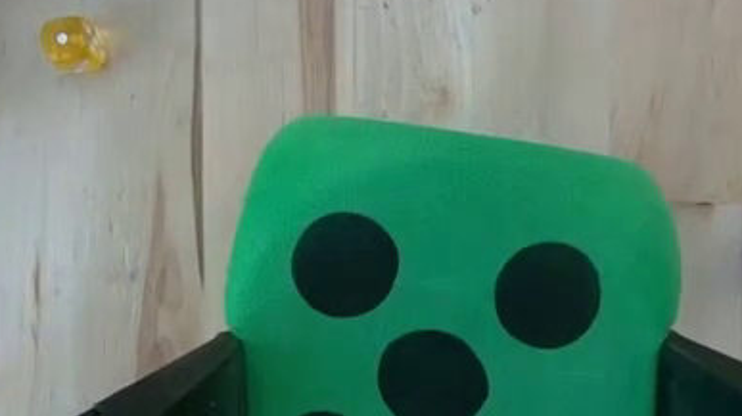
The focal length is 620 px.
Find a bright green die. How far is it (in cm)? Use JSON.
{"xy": [447, 346], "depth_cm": 9.9}
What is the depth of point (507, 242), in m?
0.097
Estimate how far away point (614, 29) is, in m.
0.196
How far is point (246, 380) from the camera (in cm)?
10.0
